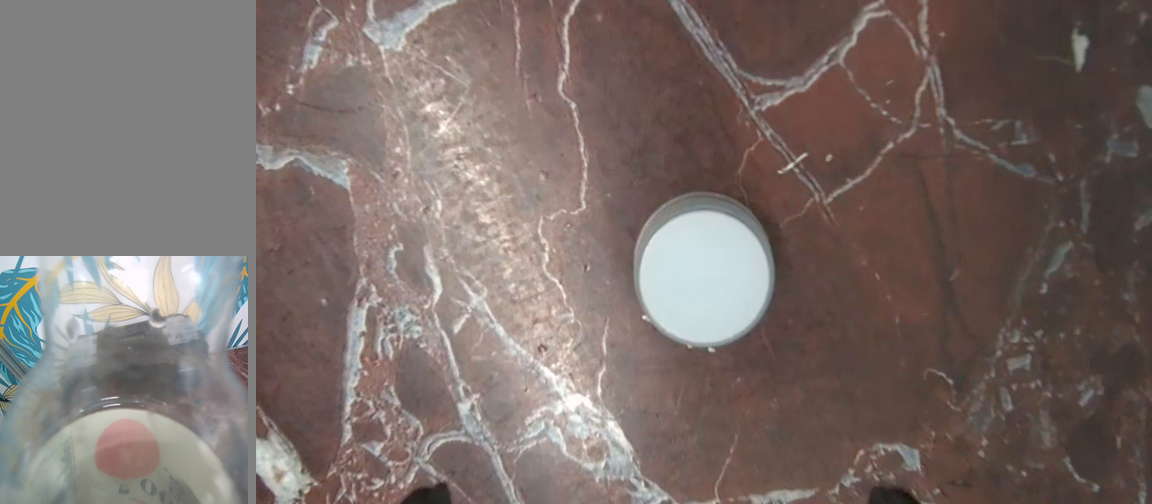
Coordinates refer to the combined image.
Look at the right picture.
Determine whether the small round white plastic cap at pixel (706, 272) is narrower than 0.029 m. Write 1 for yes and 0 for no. 0
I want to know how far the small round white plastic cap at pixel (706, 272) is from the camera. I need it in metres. About 0.150 m from the camera.
